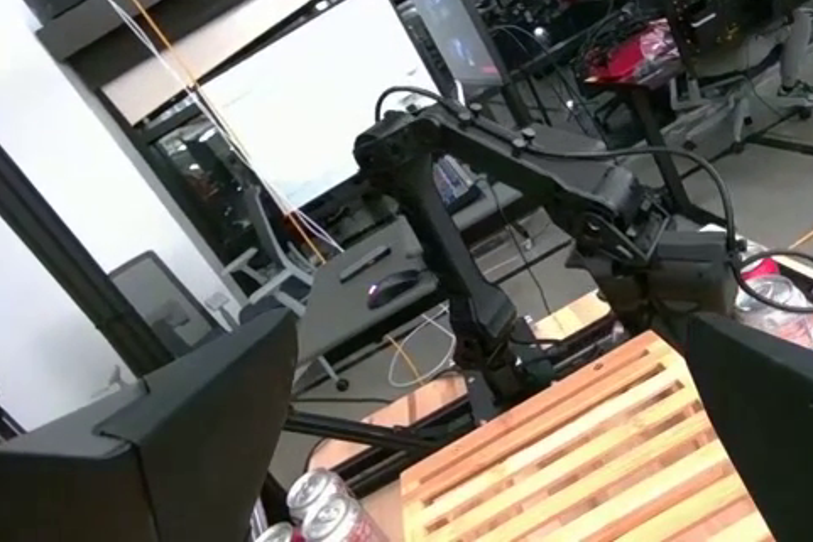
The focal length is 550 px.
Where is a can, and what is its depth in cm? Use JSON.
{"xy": [320, 483], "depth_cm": 61.5}
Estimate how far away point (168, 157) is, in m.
3.473
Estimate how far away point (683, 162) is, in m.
3.269
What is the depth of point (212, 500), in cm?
7.5
